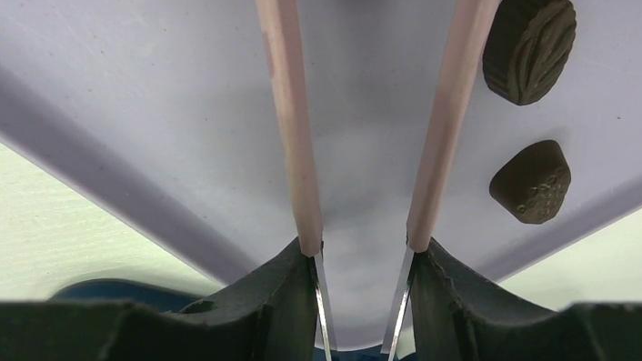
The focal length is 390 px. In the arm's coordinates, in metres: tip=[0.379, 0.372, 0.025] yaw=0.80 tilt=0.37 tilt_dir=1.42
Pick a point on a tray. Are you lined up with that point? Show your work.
Tray: pixel (127, 93)
Going straight down, the gripper lands at: (356, 214)
Offset right in the picture: about -0.063 m
Offset up in the picture: about 0.060 m
Picture right, in the arm's axes = (cos(yaw), sin(yaw)) = (cos(0.80), sin(0.80)) = (0.697, 0.717)
Picture up, in the arm's axes = (-sin(yaw), cos(yaw)) = (-0.717, 0.697)
Move = offset right * picture right + offset up * picture up = -0.063 * (0.697, 0.717) + 0.060 * (-0.717, 0.697) = (-0.087, -0.003) m
Goal = tip + move = (0.379, 0.372) + (-0.087, -0.003) = (0.292, 0.369) m
Length of the move = sqrt((-0.087)^2 + (-0.003)^2) = 0.087 m
Lined up (within 0.02 m)? 0.087 >= 0.02, so no
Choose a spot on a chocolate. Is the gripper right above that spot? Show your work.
Chocolate: pixel (532, 181)
Going straight down, the gripper lands at: (356, 214)
Offset right in the picture: about 0.067 m
Offset up in the picture: about 0.014 m
Picture right, in the arm's axes = (cos(yaw), sin(yaw)) = (cos(0.80), sin(0.80)) = (0.697, 0.717)
Picture up, in the arm's axes = (-sin(yaw), cos(yaw)) = (-0.717, 0.697)
Move = offset right * picture right + offset up * picture up = 0.067 * (0.697, 0.717) + 0.014 * (-0.717, 0.697) = (0.037, 0.058) m
Goal = tip + move = (0.379, 0.372) + (0.037, 0.058) = (0.416, 0.430) m
Length of the move = sqrt(0.037^2 + 0.058^2) = 0.069 m
Lined up (within 0.02 m)? 0.069 >= 0.02, so no
